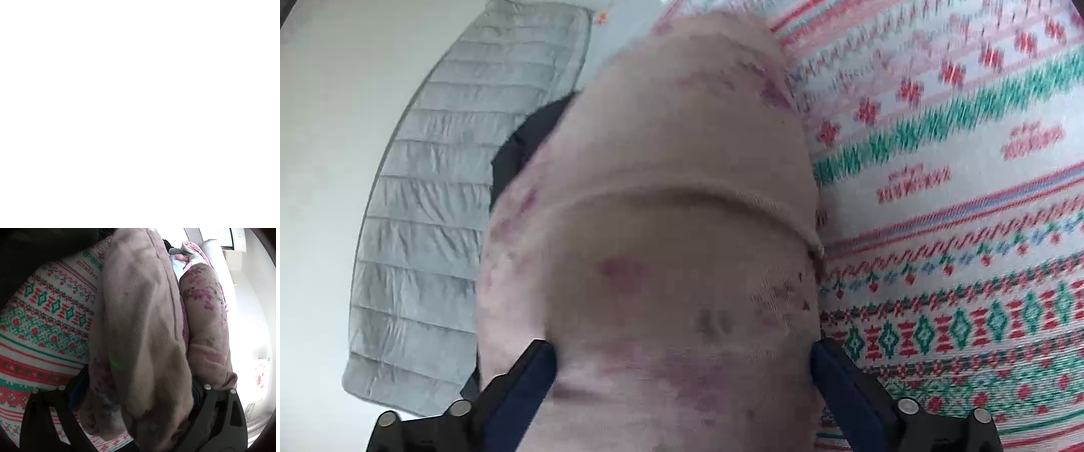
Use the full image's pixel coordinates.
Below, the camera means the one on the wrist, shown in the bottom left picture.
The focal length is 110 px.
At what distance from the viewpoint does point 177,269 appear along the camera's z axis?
16.46 inches
